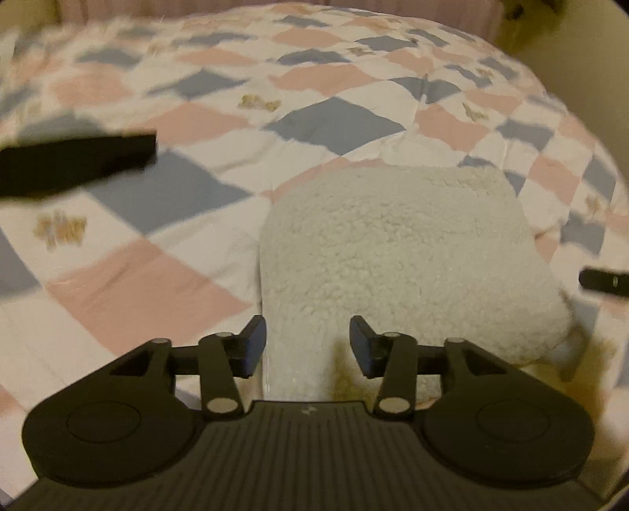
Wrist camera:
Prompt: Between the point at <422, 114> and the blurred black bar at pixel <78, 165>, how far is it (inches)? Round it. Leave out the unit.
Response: 21

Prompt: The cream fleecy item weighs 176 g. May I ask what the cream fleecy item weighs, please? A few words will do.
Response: 176 g

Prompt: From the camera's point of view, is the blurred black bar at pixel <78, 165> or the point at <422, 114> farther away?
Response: point at <422, 114>

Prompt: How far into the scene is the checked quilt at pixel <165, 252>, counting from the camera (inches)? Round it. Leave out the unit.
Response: 11

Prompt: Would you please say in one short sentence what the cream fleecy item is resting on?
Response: It is lying on the diamond-patterned quilt.

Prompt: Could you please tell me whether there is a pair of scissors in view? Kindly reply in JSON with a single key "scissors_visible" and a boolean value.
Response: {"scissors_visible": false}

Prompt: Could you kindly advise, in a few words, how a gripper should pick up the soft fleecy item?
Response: Gently pinch an edge and lift.

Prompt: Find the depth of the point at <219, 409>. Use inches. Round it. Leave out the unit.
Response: 2

